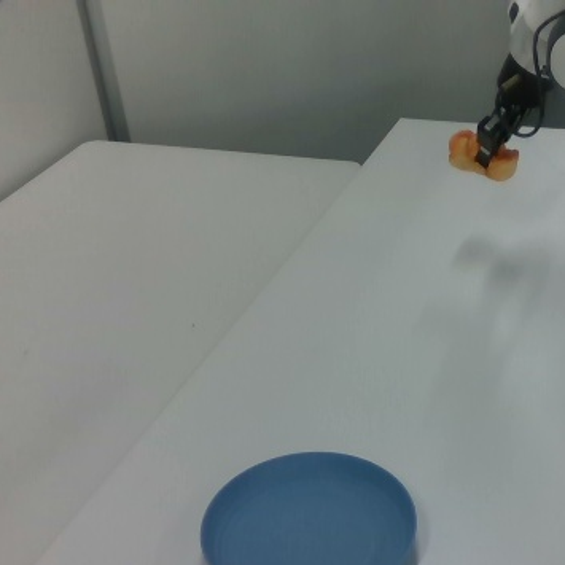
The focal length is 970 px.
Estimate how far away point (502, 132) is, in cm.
135.1
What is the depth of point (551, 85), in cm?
126.9
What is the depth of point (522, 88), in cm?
127.1
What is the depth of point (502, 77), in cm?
129.0
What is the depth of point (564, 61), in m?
1.100
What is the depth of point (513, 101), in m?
1.290
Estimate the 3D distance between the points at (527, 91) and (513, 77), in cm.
2.6
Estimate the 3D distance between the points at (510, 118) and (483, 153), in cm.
8.0
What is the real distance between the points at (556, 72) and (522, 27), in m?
0.143
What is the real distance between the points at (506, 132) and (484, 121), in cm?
5.2
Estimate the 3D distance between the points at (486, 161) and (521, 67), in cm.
16.4
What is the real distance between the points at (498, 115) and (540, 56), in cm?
10.8
